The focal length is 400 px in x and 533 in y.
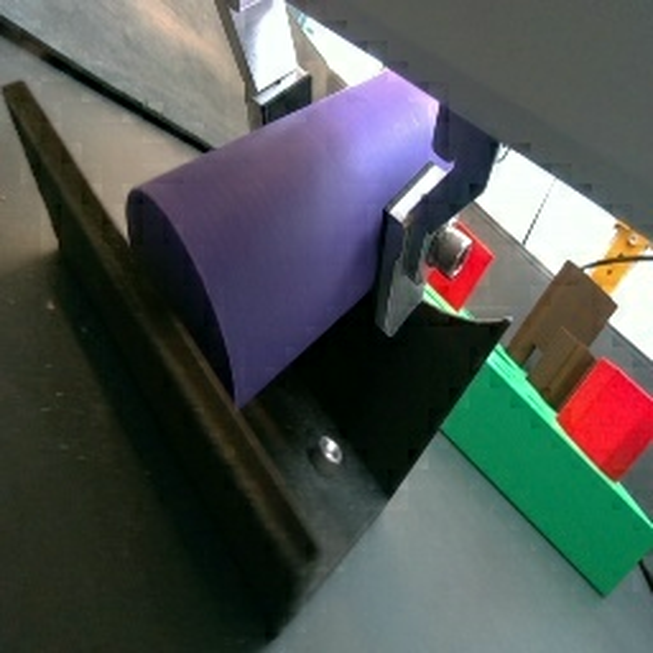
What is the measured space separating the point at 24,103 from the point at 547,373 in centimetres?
40.6

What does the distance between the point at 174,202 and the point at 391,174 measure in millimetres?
63

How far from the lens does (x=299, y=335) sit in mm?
108

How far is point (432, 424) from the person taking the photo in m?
0.149

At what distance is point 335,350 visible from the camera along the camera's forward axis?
0.546 ft

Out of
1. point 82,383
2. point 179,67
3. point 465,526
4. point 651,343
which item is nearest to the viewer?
point 82,383

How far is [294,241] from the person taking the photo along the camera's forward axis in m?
0.100

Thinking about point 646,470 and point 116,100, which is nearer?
point 116,100

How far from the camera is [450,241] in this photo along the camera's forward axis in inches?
4.38

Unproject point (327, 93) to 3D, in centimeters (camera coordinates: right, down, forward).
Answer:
(1.4, -28.3, 64.1)

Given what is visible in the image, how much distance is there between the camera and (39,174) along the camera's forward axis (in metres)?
0.106

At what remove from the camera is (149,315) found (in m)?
0.078

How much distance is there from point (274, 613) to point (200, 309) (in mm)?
52

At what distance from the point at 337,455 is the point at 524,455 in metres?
0.195

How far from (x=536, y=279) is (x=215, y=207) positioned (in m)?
0.530

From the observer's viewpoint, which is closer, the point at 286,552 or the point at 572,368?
the point at 286,552

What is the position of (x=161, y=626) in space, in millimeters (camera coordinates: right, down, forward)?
(-31, 45, 78)

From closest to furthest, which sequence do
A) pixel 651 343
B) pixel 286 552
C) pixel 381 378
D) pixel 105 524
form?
pixel 286 552
pixel 105 524
pixel 381 378
pixel 651 343

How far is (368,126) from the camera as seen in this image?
11.9 centimetres

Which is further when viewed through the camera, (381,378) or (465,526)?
(465,526)

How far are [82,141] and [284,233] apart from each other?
0.557ft

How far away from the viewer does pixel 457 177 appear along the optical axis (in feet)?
0.322

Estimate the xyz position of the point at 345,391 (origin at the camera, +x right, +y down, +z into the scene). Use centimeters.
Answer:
(1.1, 2.0, 16.4)
